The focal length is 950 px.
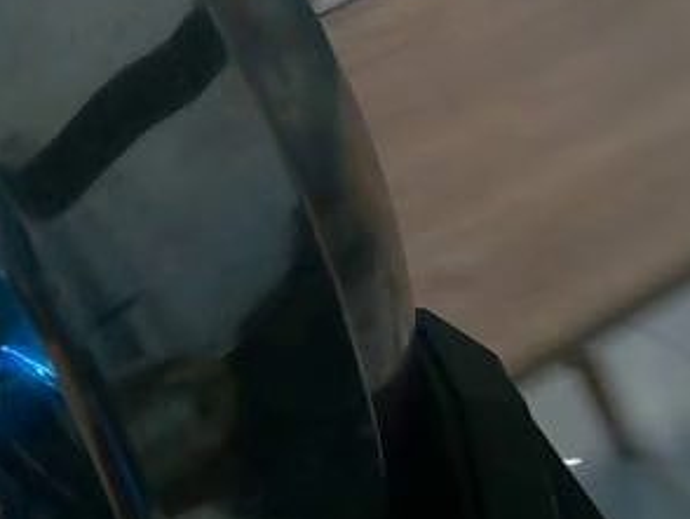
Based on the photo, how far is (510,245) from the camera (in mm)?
403

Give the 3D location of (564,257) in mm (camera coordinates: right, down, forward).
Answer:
(82, -1, 380)

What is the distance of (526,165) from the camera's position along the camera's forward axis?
1.520ft

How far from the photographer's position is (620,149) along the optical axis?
0.447 meters

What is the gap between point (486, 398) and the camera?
0.082 m

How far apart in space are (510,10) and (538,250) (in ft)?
1.309

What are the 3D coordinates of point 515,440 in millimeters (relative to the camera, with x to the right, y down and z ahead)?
(13, 14, 78)

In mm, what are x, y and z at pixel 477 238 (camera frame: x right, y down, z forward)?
(55, -9, 417)

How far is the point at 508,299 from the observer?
0.367m

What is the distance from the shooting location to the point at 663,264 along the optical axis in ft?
1.160

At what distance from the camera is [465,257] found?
40.5 centimetres

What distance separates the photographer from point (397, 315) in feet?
0.262

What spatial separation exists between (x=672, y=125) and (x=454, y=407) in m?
0.399

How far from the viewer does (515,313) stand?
356 mm
